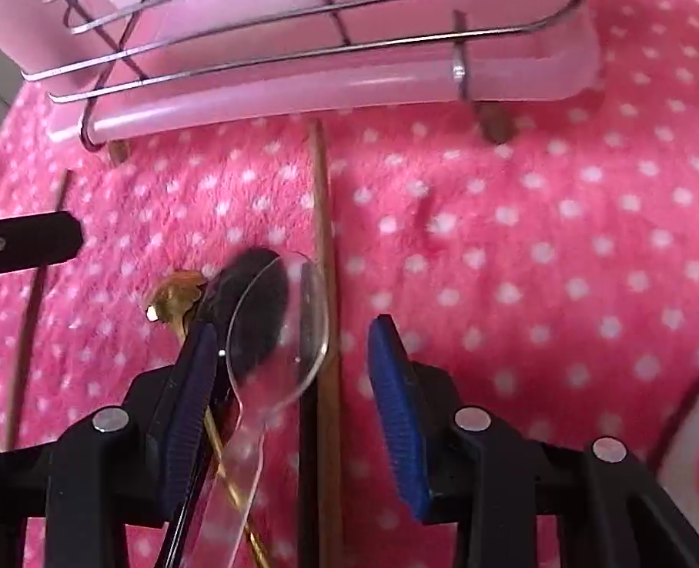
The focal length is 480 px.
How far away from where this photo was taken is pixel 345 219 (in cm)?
17.2

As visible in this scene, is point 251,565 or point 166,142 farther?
point 166,142

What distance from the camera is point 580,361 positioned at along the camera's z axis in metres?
0.129

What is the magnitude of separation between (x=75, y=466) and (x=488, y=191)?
0.147 meters

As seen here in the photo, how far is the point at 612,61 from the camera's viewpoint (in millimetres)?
159

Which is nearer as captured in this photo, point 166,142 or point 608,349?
point 608,349

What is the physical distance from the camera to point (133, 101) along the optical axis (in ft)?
0.609

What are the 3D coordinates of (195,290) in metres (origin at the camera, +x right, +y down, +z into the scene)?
(-0.060, 0.003, 0.178)

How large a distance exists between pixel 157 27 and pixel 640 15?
239 millimetres

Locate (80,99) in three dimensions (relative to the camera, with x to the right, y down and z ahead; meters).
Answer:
(-0.132, -0.088, 0.194)

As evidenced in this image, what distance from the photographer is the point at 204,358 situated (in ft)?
0.343

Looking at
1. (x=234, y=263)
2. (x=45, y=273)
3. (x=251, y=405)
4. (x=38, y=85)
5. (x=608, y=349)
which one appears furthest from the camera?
(x=38, y=85)

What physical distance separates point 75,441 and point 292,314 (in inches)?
3.90

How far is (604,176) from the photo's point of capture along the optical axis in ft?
0.482

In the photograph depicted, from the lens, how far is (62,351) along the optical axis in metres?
0.188

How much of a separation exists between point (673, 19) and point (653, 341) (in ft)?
0.474

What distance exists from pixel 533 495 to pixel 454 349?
0.250ft

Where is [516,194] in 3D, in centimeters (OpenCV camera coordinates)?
(5.9, -2.9, 15.6)

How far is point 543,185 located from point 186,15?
183 millimetres

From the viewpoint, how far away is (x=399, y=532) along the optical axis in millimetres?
129

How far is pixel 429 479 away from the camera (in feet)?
0.247

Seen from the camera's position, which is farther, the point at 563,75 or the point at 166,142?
the point at 166,142

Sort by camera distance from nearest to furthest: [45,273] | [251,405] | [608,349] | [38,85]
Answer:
[608,349] < [251,405] < [45,273] < [38,85]
